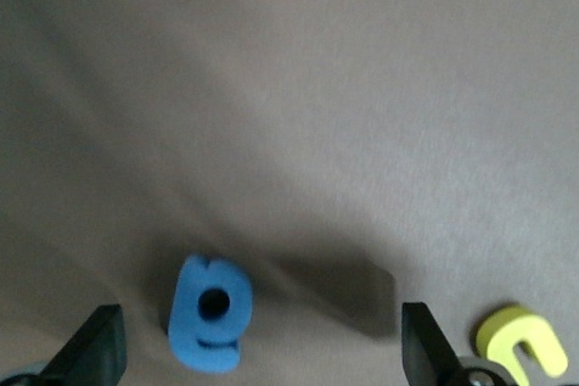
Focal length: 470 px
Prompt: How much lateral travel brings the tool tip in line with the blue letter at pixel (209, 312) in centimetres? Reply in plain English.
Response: 1.6 centimeters left, roughly.

